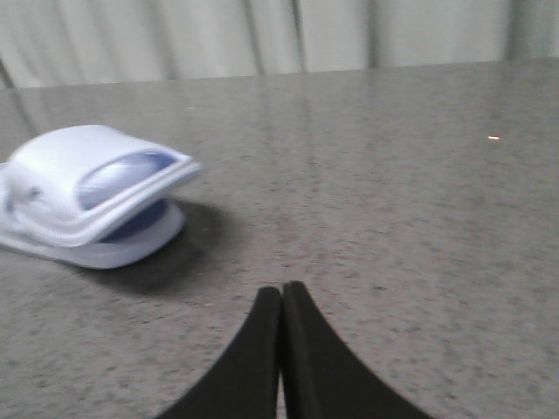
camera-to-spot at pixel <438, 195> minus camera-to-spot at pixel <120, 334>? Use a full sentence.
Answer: The extra depth of the spot at pixel <438, 195> over the spot at pixel <120, 334> is 5.8 cm.
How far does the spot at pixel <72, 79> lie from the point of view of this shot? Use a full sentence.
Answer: Relative to the camera, the spot at pixel <72, 79> sits at a depth of 82.0 cm.
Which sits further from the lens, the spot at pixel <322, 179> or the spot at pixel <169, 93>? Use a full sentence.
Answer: Measured from the camera, the farther of the spot at pixel <169, 93> and the spot at pixel <322, 179> is the spot at pixel <169, 93>.
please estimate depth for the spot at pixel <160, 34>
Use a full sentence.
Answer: The distance from the camera to the spot at pixel <160, 34> is 70.1 cm.
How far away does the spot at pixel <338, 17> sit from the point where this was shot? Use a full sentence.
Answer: The spot at pixel <338, 17> appears at a camera distance of 57.1 cm.
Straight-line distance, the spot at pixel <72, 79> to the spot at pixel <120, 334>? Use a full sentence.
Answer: The Euclidean distance from the spot at pixel <72, 79> to the spot at pixel <120, 334> measures 70.2 cm.
